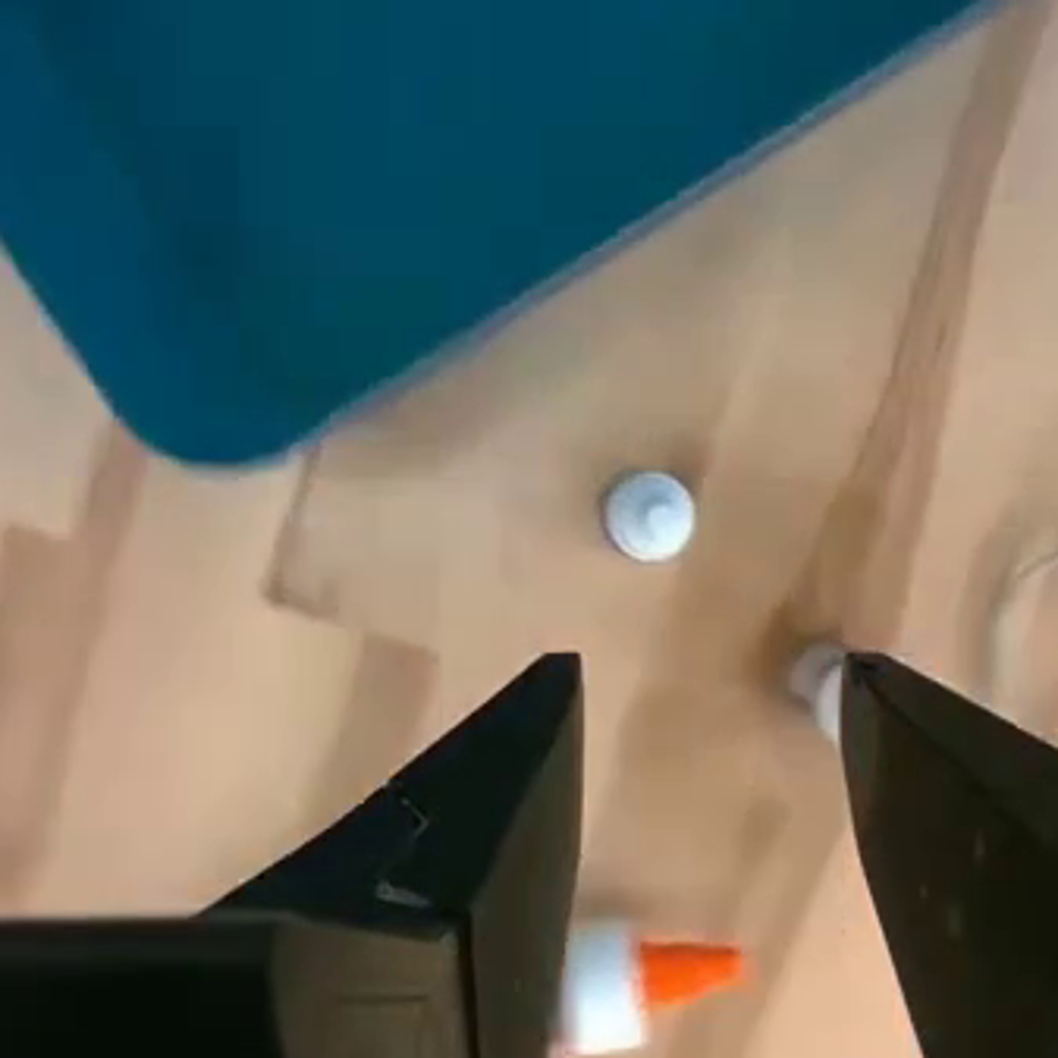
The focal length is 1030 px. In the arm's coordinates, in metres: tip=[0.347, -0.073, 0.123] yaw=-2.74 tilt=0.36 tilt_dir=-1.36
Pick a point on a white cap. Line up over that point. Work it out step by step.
White cap: at (651, 507)
Where the gripper would land: (639, 614)
Offset right in the picture ~ 0.001 m
Offset up in the picture ~ 0.025 m
Picture right, in the arm's axes = (cos(yaw), sin(yaw)) = (cos(-2.74), sin(-2.74)) = (-0.920, -0.391)
Picture up, in the arm's axes = (-sin(yaw), cos(yaw)) = (0.391, -0.920)
Move = offset right * picture right + offset up * picture up = 0.001 * (-0.920, -0.391) + 0.025 * (0.391, -0.920) = (0.009, -0.023) m
New position = tip + move = (0.347, -0.073) + (0.009, -0.023) = (0.356, -0.096) m
Length of the move = sqrt(0.009**2 + (-0.023)**2) = 0.025 m
Lined up before moving (within 0.02 m)? 0.025 >= 0.02, so no
